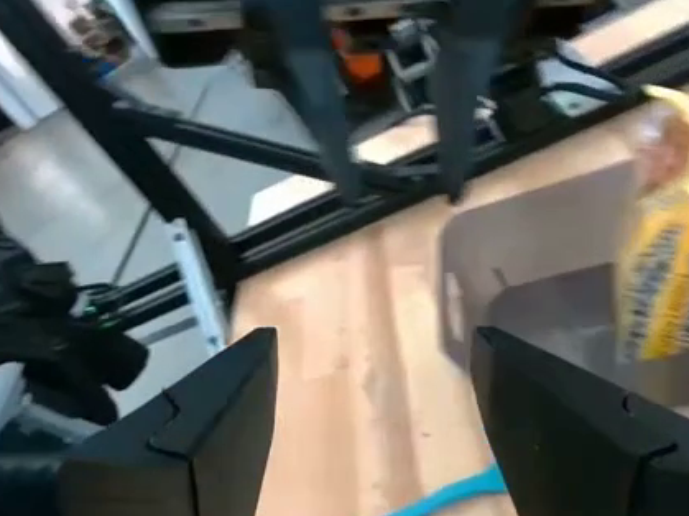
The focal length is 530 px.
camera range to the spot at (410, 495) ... 35 centimetres
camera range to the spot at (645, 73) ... 51 centimetres
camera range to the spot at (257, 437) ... 9 centimetres
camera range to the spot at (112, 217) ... 334 centimetres
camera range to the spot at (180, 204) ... 56 centimetres
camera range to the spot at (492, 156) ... 54 centimetres
